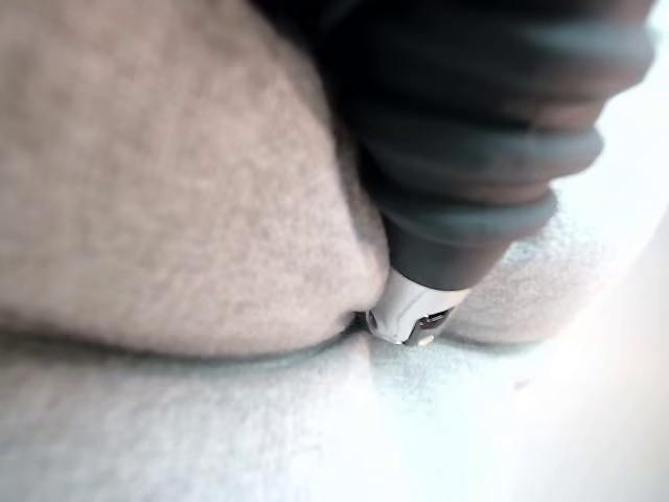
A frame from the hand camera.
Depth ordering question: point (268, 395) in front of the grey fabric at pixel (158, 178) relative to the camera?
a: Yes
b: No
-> b
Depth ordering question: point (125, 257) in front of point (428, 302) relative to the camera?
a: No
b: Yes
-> b
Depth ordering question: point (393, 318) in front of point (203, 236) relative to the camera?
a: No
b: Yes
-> a
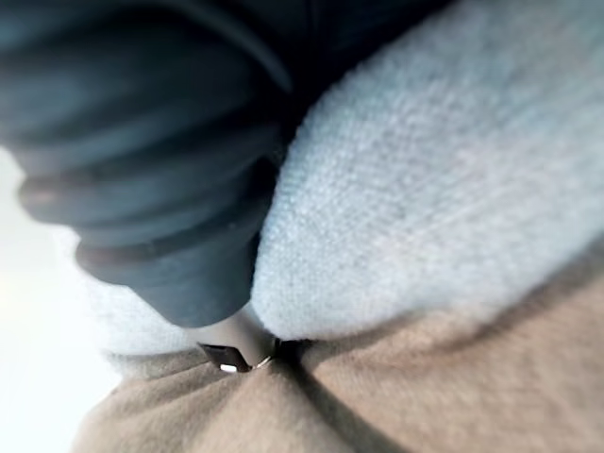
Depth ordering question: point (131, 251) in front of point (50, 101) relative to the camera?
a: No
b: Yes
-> a
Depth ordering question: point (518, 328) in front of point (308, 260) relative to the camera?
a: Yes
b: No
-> a
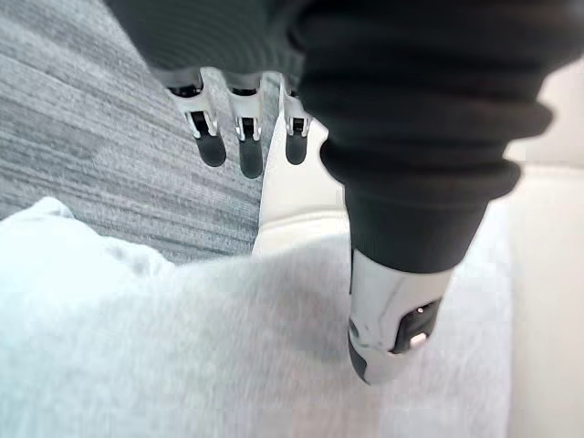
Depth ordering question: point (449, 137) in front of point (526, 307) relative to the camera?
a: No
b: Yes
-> b
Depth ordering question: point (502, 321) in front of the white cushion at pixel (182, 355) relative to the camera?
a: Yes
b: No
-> b
